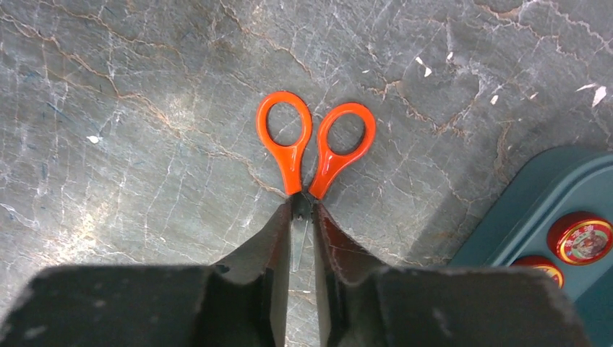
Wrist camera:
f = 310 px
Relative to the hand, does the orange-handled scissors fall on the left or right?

Compared with the jaws, the orange-handled scissors are off to the right.

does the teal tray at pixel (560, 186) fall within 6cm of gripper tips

no

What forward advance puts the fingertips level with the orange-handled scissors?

Projected onto the approach axis, the distance from the fingertips to the orange-handled scissors comes to 1.3cm.

